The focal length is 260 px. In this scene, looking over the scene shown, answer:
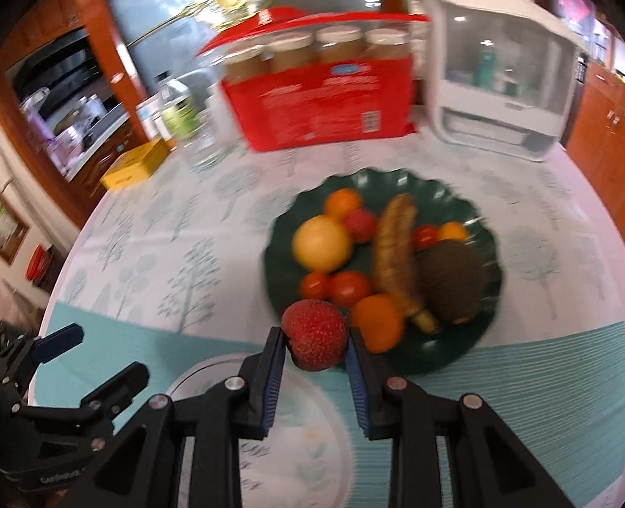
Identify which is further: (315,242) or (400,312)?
(315,242)

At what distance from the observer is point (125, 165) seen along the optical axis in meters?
0.46

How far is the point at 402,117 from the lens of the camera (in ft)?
1.16

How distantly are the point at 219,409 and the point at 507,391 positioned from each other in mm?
237

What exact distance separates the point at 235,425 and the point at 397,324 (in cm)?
14.2

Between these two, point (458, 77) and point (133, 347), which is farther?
point (458, 77)

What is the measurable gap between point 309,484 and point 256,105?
454mm

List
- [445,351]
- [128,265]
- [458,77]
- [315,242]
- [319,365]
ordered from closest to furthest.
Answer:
[319,365], [445,351], [315,242], [458,77], [128,265]

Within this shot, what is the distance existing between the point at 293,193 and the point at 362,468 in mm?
324

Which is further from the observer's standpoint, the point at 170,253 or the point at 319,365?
the point at 170,253

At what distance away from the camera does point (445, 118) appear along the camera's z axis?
332 millimetres

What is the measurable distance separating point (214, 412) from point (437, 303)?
178 millimetres

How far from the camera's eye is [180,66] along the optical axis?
44.1 cm

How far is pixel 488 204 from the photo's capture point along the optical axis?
27.4 centimetres

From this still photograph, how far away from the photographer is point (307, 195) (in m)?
0.30

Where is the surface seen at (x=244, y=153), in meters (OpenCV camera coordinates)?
(-0.124, -0.186, 0.433)

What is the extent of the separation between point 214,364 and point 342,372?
0.12 m

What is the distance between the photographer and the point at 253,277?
273 mm

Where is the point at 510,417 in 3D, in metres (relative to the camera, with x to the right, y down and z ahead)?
(0.178, 0.142, 0.141)

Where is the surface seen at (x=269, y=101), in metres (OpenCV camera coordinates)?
(-0.062, -0.223, 0.324)

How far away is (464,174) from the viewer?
0.31 m

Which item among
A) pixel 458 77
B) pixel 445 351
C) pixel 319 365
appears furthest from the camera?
pixel 458 77

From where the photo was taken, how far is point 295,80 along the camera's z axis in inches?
11.62
